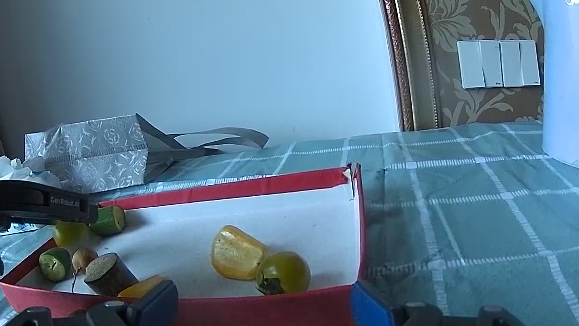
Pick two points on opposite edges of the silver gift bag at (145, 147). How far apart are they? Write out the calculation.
Physical span ≈ 10.3 cm
Edges: (141, 117), (151, 180)
Apparent span = √((151 − 141)² + (180 − 117)²) = 64 px
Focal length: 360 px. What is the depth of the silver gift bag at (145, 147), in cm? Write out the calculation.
Distance from the camera = focal length × physical span ÷ apparent span = 360 × 10.3 ÷ 64 = 57.9 cm
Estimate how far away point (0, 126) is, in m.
1.010
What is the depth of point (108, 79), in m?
0.845
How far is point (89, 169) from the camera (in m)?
0.569
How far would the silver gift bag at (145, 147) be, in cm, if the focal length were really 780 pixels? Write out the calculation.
Distance from the camera = focal length × physical span ÷ apparent span = 780 × 10.3 ÷ 64 = 125.5 cm
